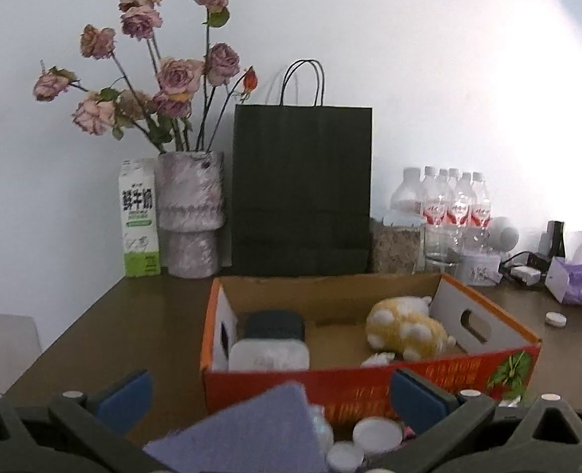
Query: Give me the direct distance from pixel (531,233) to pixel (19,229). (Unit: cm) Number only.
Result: 131.3
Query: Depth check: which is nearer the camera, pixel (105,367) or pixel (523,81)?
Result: pixel (105,367)
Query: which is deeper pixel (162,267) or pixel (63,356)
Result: pixel (162,267)
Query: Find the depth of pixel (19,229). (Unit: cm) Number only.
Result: 76.5
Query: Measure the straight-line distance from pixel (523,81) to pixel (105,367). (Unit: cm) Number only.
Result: 103.5
